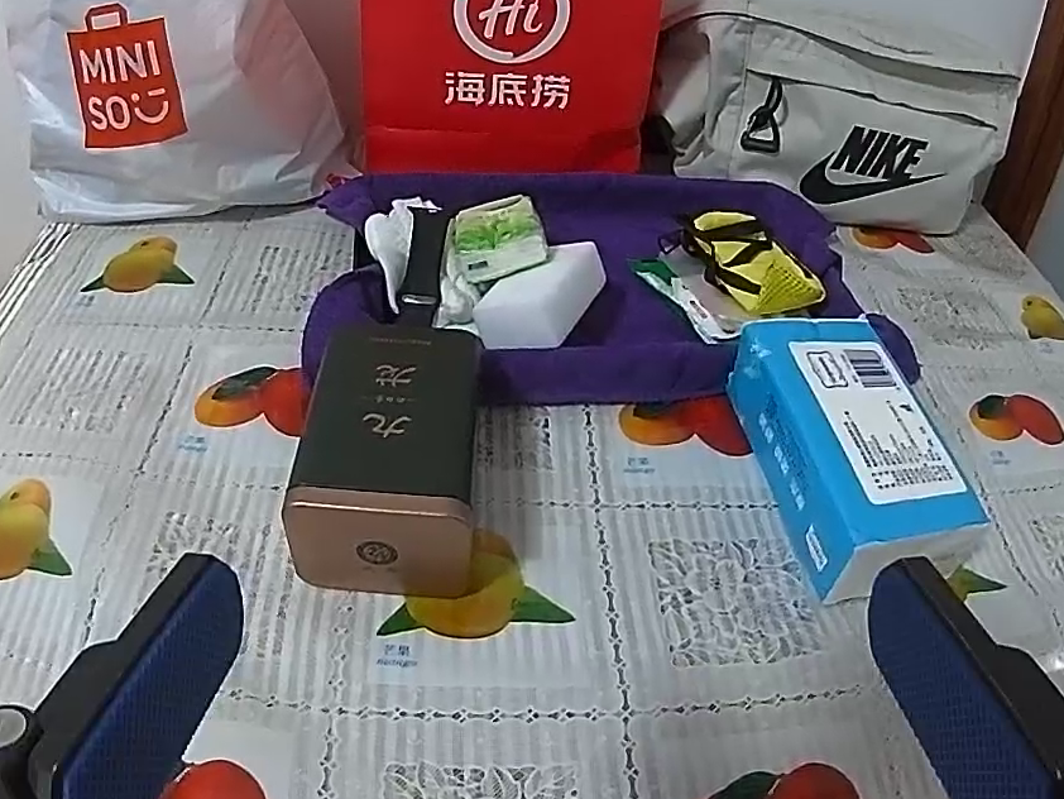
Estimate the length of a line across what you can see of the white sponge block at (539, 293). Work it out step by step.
Real size ≈ 4.6 cm
Edges: (525, 271), (566, 336)
Apparent size = sqrt((566 - 525)^2 + (336 - 271)^2) = 77 px
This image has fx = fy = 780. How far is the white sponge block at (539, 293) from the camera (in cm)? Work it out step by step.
Depth = focal length * real size / apparent size = 780 * 4.6 / 77 = 46.6 cm
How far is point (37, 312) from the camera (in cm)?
45.2
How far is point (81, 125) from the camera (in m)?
0.47
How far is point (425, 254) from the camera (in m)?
0.48
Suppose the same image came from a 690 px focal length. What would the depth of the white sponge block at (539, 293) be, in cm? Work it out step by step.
Depth = focal length * real size / apparent size = 690 * 4.6 / 77 = 41.2 cm
